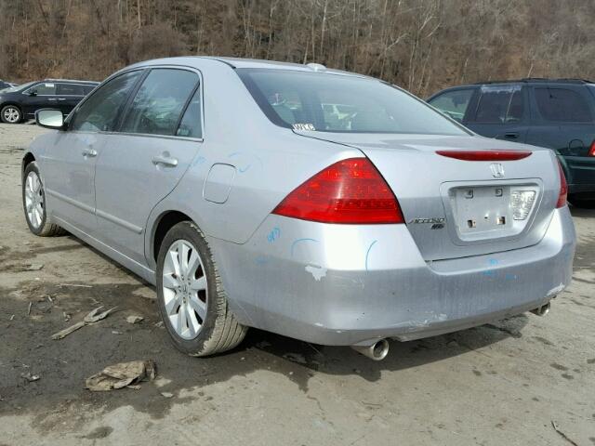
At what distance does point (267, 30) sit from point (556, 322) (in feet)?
174

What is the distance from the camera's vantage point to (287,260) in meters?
2.19

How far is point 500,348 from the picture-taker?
3.12 meters

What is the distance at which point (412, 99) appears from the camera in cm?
352

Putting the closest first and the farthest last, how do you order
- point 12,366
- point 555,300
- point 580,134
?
point 12,366, point 555,300, point 580,134

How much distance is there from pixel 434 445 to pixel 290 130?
1.44 m

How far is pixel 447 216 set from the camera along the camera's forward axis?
229cm

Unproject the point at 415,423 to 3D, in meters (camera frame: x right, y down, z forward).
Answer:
(0.50, 0.85, 2.35)

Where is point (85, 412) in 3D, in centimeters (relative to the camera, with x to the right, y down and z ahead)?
(-88, 79, 231)

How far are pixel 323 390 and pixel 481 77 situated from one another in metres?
58.4

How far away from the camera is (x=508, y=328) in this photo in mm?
3406

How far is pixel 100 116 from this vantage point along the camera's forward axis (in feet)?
12.8

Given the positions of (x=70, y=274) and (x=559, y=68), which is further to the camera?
(x=559, y=68)

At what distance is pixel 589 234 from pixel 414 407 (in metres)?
4.91

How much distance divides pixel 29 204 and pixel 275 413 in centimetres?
374

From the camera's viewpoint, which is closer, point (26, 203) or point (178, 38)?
point (26, 203)

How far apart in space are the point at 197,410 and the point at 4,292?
1960mm

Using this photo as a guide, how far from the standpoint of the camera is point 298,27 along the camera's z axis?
50938 millimetres

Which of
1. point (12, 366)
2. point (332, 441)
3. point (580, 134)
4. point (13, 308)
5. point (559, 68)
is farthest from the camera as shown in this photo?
point (559, 68)

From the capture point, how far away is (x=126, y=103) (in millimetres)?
3604

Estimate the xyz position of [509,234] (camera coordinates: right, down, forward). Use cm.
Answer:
(97, 5, 253)

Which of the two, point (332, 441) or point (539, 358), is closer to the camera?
point (332, 441)

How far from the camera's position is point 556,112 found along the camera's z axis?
7199mm
